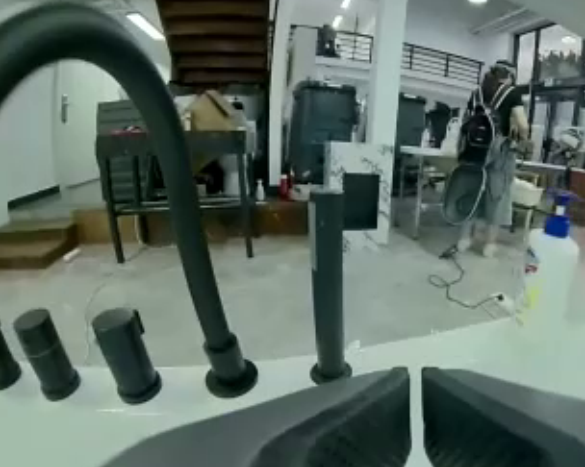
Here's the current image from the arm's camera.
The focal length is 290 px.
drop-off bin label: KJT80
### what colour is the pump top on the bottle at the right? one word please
blue

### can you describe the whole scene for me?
it's a big indoor space with a grey floor, seen from a white surface with black fixtures and a pump bottle on it. someone wearing a backpack is standing by a table in the background, and there's a black table, large dark bins and an upper level with railings further back.

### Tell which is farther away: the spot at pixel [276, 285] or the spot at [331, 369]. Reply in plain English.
The spot at pixel [276, 285] is the farther one.

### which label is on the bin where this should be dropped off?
it's KJT80

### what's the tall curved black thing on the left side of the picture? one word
faucet

